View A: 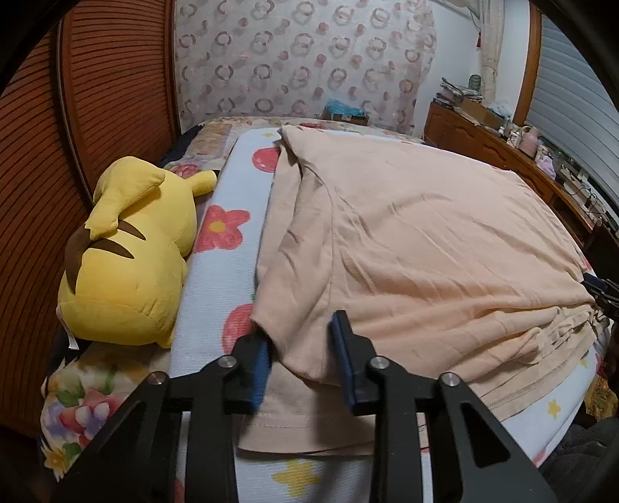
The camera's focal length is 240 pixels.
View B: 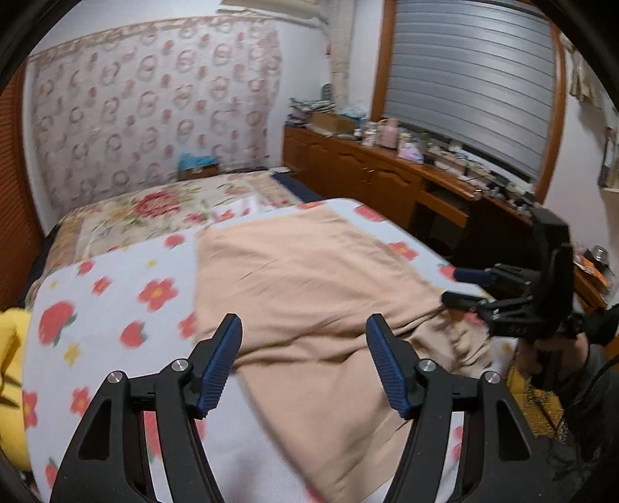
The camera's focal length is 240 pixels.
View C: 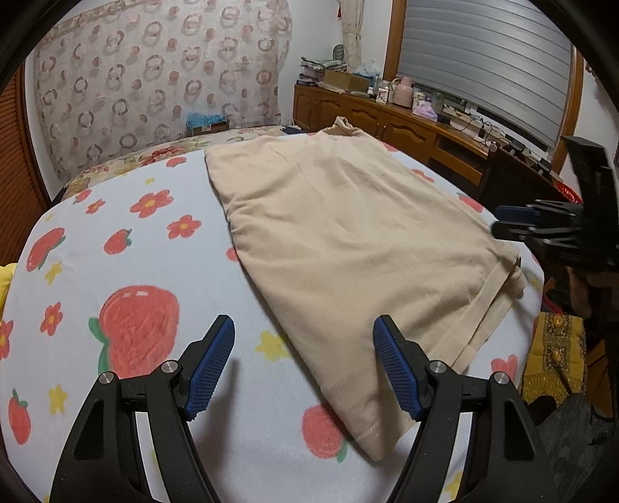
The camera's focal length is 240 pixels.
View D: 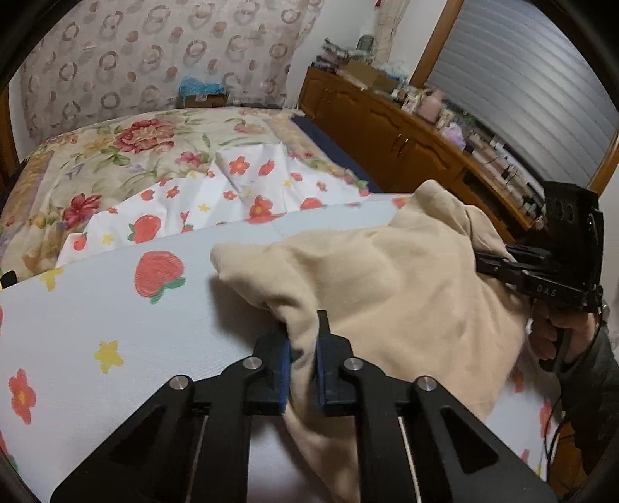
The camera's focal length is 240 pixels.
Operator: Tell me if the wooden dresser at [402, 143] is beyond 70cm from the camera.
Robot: yes
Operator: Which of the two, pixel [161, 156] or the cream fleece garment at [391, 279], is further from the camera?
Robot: pixel [161, 156]
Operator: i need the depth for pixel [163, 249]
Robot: 13.8cm
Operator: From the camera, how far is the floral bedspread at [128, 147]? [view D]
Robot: 61.2cm
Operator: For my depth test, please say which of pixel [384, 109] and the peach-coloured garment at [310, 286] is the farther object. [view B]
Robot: pixel [384, 109]
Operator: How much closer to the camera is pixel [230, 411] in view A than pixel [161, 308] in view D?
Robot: 5.1cm
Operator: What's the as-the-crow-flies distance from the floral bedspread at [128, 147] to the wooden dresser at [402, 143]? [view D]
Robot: 133.7cm
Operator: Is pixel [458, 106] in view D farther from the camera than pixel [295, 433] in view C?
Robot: yes
